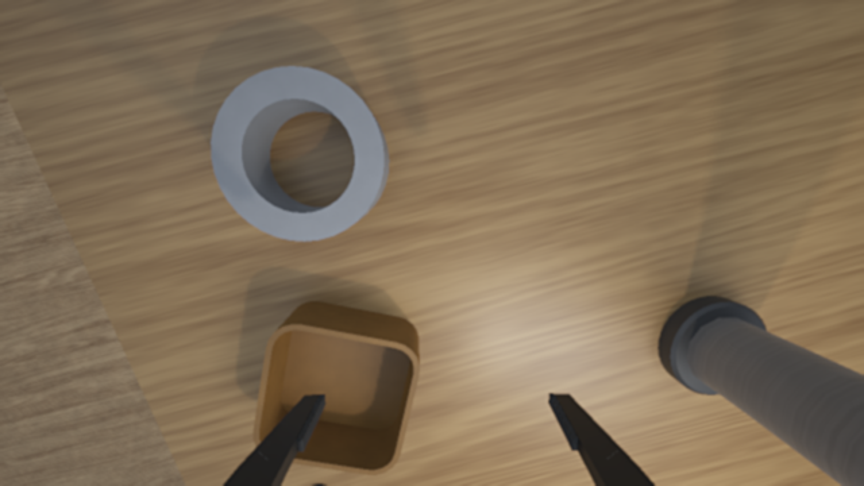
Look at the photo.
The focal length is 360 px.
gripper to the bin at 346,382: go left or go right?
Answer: Left.
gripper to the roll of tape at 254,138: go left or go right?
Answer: Left.
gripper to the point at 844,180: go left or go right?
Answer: Right.
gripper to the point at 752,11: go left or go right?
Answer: Right.
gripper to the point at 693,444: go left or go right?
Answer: Right.
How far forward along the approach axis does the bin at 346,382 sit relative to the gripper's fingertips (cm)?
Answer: About 14.8cm, forward only.
